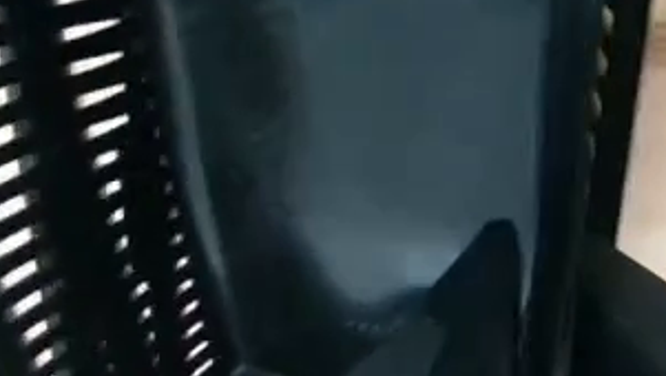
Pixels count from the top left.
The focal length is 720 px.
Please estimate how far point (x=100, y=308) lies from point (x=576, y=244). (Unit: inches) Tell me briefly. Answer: Best guess: 4.6 in.
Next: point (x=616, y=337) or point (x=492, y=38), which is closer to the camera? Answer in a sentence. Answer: That would be point (x=616, y=337).
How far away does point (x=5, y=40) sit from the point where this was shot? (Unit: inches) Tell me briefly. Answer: About 5.6 in from the camera.
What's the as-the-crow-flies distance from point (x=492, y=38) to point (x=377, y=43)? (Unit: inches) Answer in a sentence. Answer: It comes to 0.9 in.
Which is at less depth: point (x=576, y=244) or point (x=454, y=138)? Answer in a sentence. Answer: Point (x=576, y=244) is closest.
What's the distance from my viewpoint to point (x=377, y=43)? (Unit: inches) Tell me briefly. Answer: 5.7 in or so.
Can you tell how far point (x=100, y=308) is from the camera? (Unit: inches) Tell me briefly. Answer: Roughly 6.7 in.
